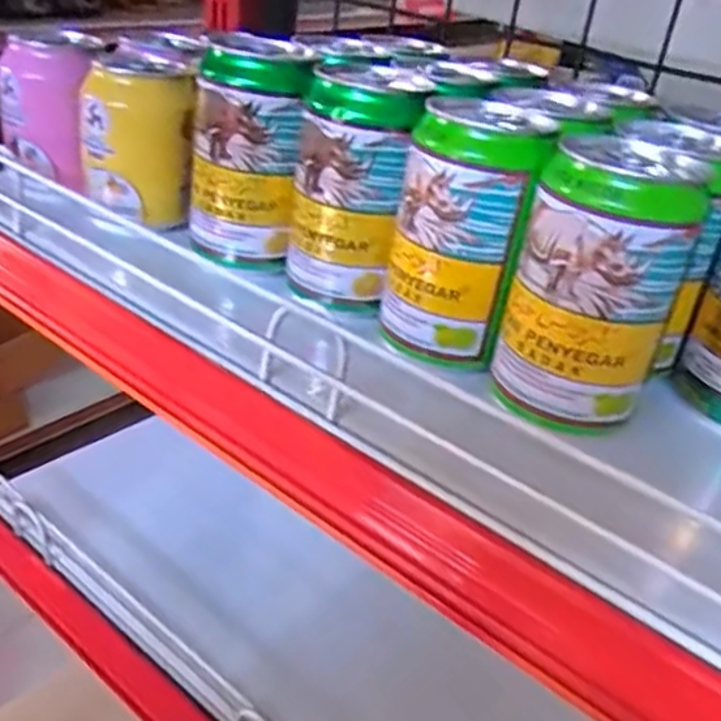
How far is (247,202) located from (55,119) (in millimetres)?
140

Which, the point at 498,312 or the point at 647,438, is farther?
the point at 647,438

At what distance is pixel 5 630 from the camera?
123.3cm

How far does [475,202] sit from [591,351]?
0.077 m

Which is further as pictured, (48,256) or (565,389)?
(48,256)

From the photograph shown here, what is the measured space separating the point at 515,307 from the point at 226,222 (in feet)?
0.554

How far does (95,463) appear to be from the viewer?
0.649 m

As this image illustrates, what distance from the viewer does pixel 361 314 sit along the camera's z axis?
1.299 feet

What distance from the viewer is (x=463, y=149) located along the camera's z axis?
317 mm

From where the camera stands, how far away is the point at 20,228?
0.432 meters

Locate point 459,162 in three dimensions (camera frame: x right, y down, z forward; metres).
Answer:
(0.041, -0.082, 0.317)

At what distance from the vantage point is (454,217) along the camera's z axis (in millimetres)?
322

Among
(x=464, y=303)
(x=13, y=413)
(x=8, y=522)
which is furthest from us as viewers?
(x=13, y=413)

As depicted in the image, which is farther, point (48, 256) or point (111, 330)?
point (48, 256)

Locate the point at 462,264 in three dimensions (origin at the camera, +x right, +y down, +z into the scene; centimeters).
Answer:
(4.4, -4.1, 33.0)

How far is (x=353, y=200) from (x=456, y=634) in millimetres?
344

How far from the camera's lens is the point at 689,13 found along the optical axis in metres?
0.453

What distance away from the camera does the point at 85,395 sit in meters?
1.602

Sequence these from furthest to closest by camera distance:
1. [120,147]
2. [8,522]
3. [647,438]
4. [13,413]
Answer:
[13,413]
[8,522]
[120,147]
[647,438]

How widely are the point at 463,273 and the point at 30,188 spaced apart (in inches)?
10.79

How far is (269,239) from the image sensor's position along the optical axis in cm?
40.7

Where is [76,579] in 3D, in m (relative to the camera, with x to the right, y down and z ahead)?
(-0.201, 0.155, 0.547)

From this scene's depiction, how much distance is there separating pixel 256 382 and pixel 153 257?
0.501ft
